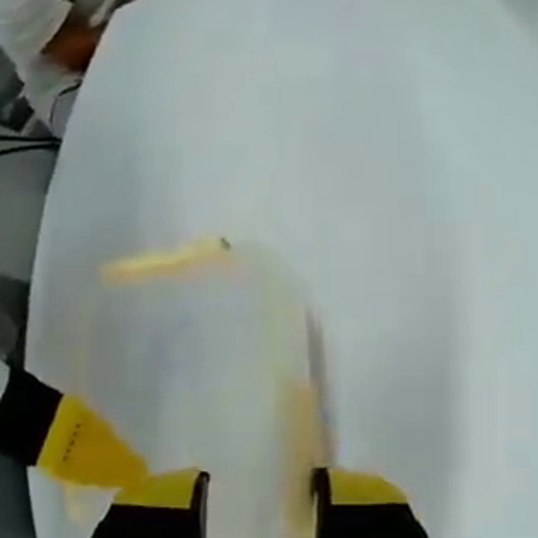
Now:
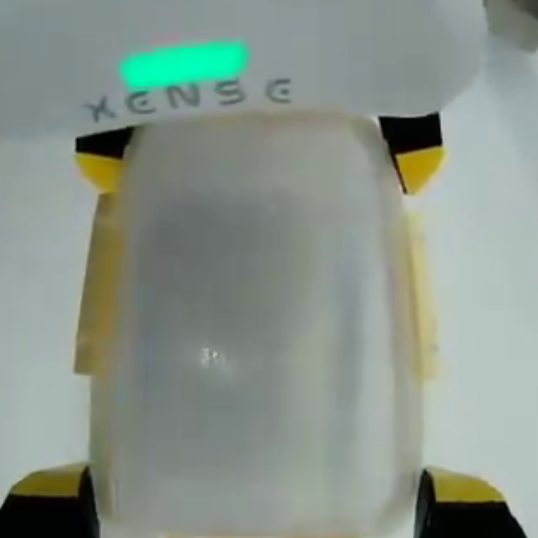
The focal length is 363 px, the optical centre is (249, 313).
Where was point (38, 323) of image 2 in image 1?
[140, 320]
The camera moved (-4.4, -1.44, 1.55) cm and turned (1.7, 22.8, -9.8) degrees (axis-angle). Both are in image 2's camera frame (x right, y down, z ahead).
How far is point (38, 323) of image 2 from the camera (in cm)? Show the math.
In image 1: (140, 320)
Lens distortion: too large to triangulate
Estimated depth ≈ 17.1 cm
